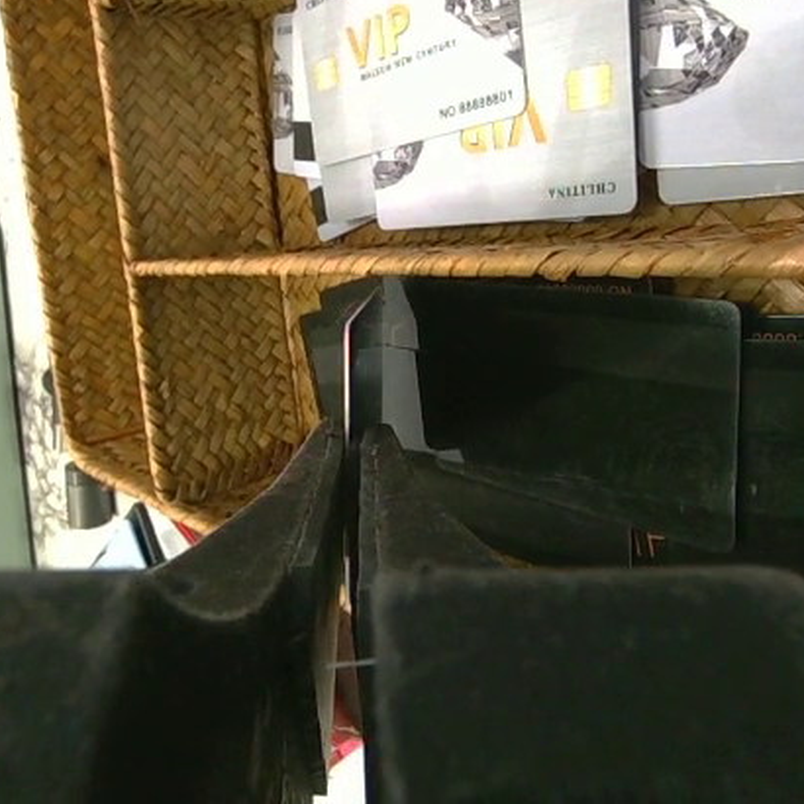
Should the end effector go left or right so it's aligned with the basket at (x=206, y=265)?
With the gripper as reference, the basket at (x=206, y=265) sits to the left.
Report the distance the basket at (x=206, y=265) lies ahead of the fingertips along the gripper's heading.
In the gripper's forward direction, the gap from the tips to the basket at (x=206, y=265) measures 6.9 centimeters.
